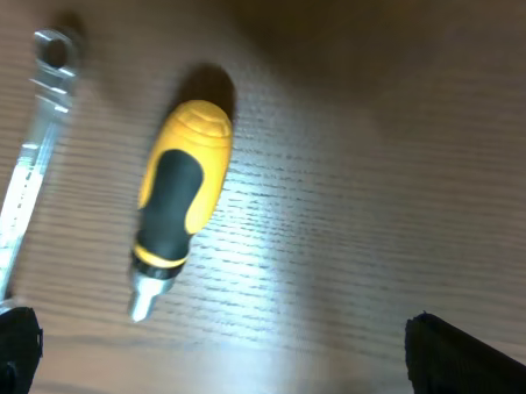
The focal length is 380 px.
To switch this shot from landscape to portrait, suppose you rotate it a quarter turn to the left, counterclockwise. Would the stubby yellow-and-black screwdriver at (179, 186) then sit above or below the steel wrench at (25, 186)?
above
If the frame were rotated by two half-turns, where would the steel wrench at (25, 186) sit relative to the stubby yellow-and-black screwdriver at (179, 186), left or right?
left
